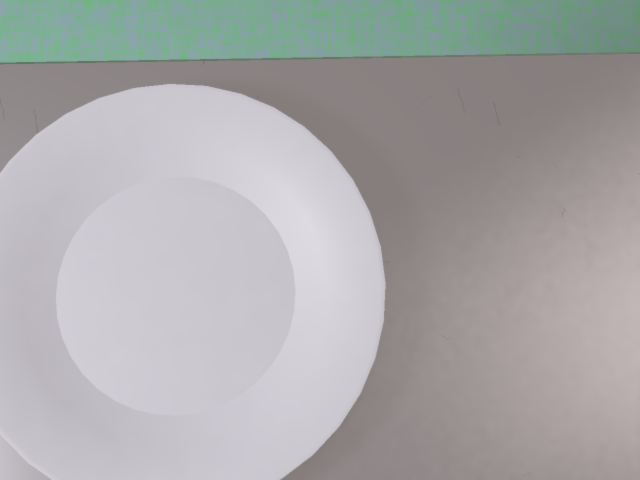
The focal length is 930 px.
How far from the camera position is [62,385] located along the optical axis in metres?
0.57

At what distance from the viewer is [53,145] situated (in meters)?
0.58

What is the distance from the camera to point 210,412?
1.857ft

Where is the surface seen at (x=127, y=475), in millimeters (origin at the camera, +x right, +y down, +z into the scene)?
(-113, 139, 548)

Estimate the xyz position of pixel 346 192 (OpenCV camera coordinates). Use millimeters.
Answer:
(16, -29, 571)

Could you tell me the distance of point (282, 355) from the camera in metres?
0.57

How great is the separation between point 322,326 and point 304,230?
0.06 m

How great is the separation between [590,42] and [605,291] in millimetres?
1121

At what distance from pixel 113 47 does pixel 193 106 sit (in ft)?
3.57

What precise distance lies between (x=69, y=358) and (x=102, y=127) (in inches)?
5.70

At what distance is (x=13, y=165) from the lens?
0.57 metres

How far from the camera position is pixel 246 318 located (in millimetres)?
576

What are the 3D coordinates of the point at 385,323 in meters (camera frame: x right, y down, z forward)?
(0.041, 0.052, 0.579)

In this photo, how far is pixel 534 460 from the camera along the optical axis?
564mm

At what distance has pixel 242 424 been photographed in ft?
1.84

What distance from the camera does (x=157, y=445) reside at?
0.56 metres

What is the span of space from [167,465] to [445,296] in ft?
0.65

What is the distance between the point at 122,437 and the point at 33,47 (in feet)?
3.94
